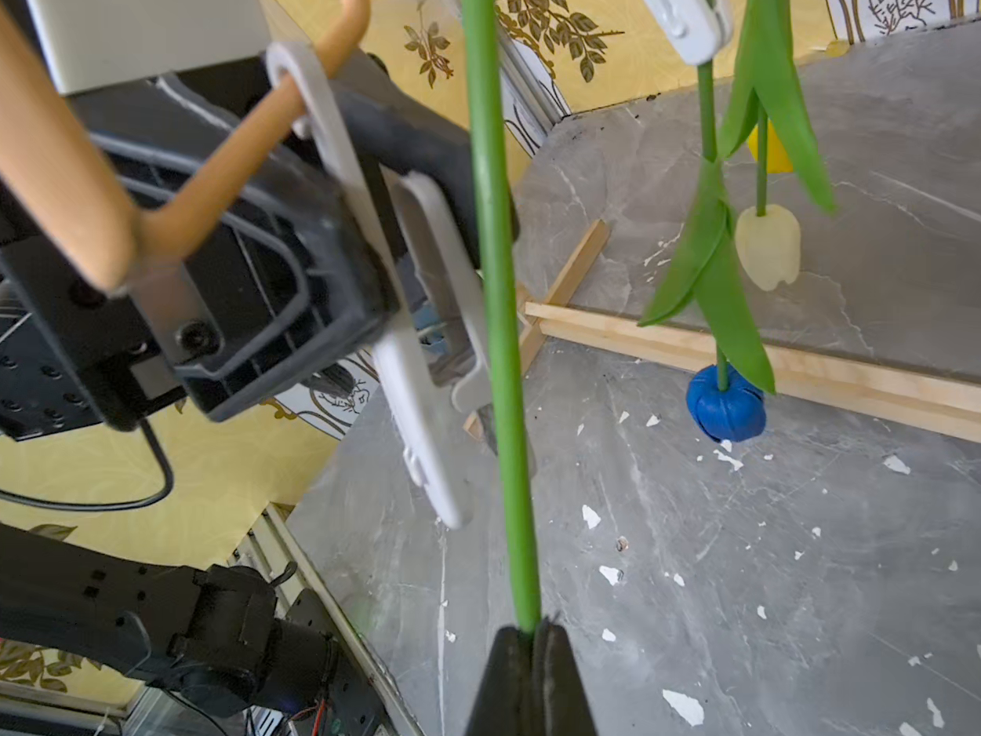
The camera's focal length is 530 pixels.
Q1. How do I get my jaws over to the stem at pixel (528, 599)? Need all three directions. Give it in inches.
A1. right: 0.0, up: 0.3, forward: 0.2

